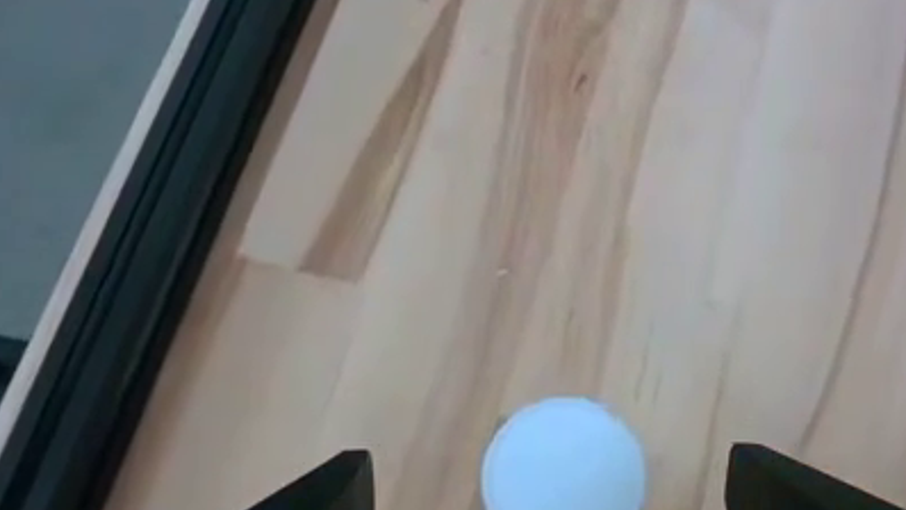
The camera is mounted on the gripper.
the white cap fingertip range ... 5 millimetres.
